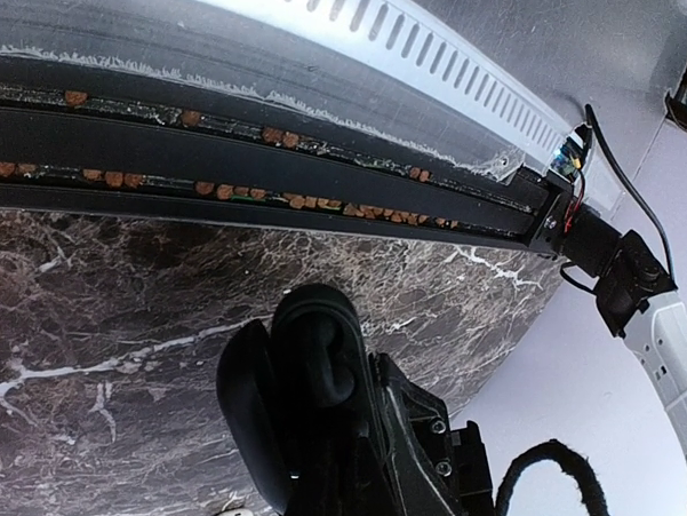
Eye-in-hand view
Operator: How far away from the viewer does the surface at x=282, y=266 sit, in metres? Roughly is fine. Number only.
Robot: 0.21
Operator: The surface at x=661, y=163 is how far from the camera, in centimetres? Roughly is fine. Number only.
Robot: 47
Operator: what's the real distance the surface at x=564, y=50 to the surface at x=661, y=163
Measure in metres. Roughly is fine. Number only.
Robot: 0.43
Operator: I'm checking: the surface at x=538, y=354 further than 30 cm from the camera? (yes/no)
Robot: yes
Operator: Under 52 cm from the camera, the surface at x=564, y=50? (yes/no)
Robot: yes
